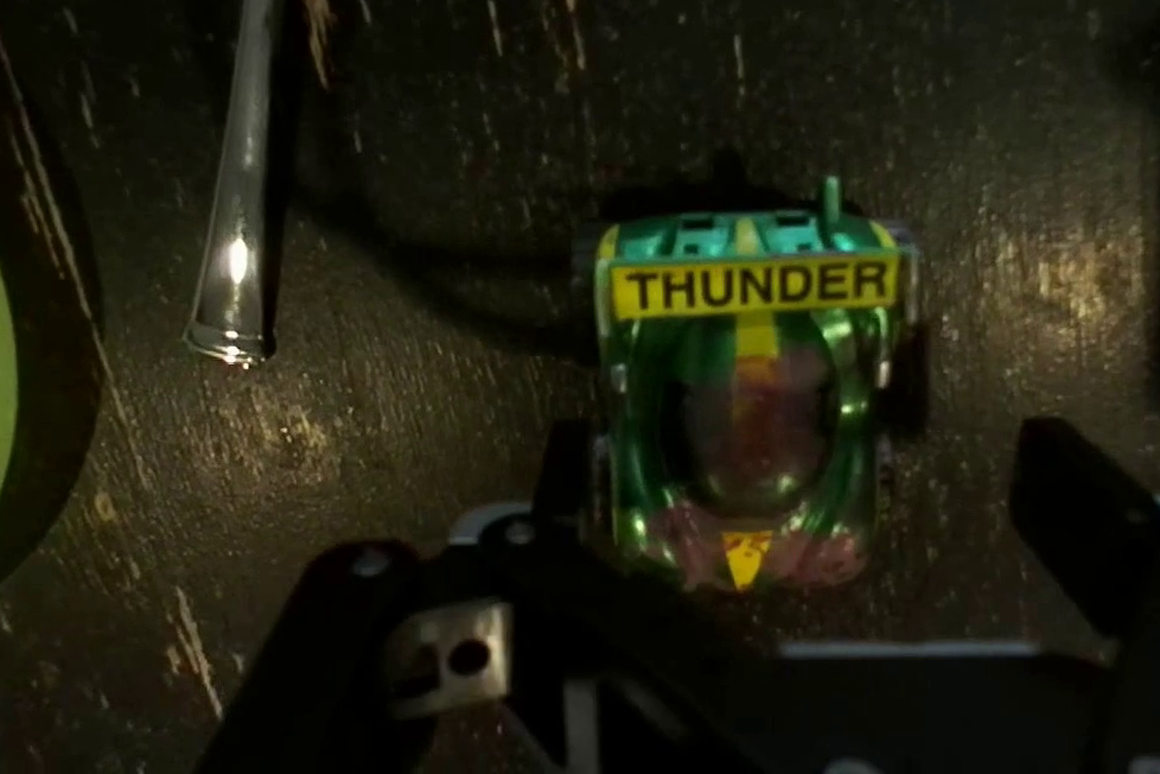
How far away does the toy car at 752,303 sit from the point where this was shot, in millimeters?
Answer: 144 millimeters
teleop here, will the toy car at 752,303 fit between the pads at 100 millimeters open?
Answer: yes
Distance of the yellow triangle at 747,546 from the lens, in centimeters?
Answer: 16 centimeters
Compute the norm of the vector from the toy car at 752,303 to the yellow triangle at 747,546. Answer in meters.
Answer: 0.05 meters
